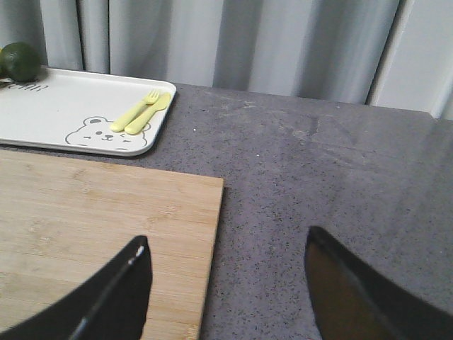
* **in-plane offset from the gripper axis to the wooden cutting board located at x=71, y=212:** Left by 0.165 m and down by 0.108 m
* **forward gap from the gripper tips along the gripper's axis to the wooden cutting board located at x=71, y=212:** 0.227 m
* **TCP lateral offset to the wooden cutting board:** Left by 0.165 m
